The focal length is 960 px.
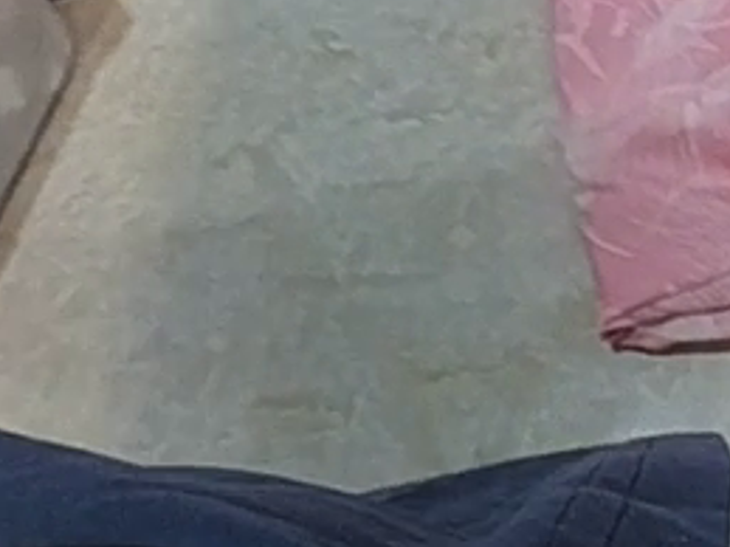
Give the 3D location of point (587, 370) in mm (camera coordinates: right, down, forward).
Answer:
(118, 52, 500)

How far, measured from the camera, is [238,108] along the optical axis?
0.685 m

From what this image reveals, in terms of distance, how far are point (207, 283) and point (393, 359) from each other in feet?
0.500

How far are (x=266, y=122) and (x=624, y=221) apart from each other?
0.282m

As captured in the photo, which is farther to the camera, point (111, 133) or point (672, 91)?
point (111, 133)

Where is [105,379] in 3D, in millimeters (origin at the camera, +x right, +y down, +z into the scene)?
(-179, 73, 647)

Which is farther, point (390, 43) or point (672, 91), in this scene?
point (390, 43)

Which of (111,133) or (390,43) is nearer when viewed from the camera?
(390,43)

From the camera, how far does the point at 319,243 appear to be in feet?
1.993

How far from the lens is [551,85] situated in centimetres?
57.5

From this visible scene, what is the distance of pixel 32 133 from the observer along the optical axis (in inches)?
29.69

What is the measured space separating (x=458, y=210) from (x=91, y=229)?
0.971 feet

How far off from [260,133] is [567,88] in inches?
8.97

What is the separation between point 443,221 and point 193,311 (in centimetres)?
18.1

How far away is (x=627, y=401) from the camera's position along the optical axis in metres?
0.484

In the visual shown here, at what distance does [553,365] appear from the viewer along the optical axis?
51.0 cm

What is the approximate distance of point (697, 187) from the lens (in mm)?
475

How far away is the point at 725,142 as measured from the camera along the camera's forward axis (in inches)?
18.60

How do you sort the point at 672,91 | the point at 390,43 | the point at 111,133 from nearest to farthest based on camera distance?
the point at 672,91, the point at 390,43, the point at 111,133

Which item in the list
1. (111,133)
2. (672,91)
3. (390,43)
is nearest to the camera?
(672,91)

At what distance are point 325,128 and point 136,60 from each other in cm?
21.3

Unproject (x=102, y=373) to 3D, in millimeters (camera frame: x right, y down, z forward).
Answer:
(-182, 70, 649)

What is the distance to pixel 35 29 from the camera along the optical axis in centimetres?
72.1
